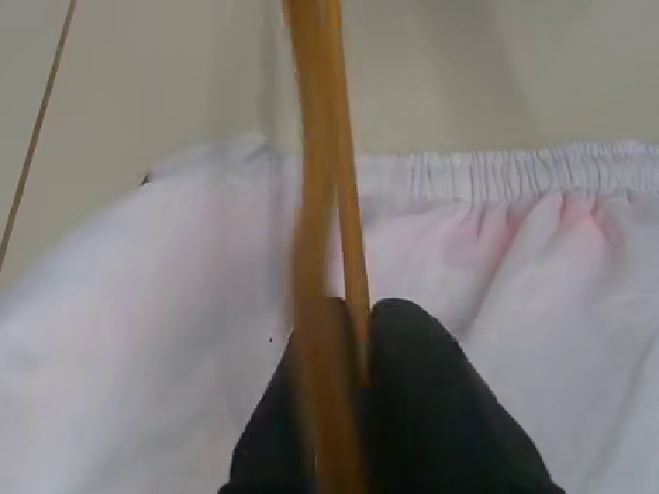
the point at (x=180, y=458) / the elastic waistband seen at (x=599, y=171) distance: 0.196 m
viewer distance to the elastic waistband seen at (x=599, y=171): 0.231 m
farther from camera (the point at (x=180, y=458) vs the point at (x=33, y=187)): The point at (x=33, y=187)
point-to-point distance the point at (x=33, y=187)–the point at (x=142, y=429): 0.150 m
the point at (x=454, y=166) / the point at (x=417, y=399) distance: 0.180 m
